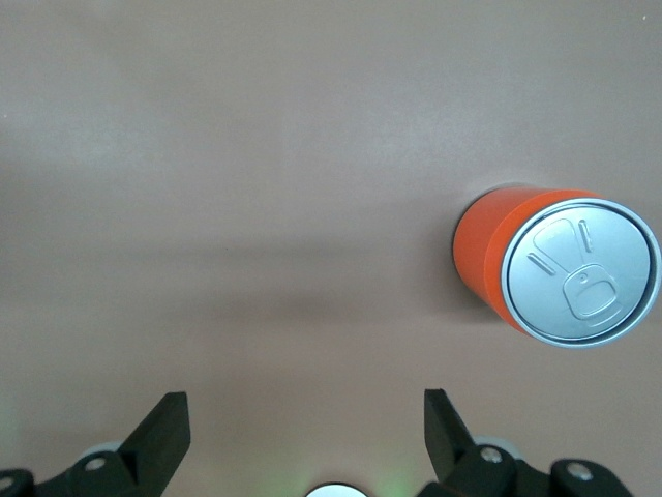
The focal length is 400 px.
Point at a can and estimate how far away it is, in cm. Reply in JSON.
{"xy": [564, 261], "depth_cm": 42.1}
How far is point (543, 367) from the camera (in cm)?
65.2
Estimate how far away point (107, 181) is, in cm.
65.6
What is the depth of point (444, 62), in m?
0.585
